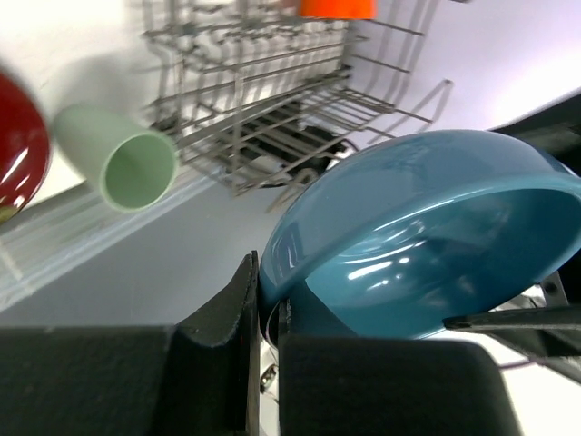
- Give me the depth of the point at (133,177). Answer in cm. Reply in plain English.
- Close to 35.7 centimeters.
- The point at (191,63) — depth in cm? Reply in plain English.
- Maybe 42.2 centimeters.
- How far does the point at (191,63) sit from the point at (310,220) in cm? Reply in plain English.
- ~39.4 centimeters
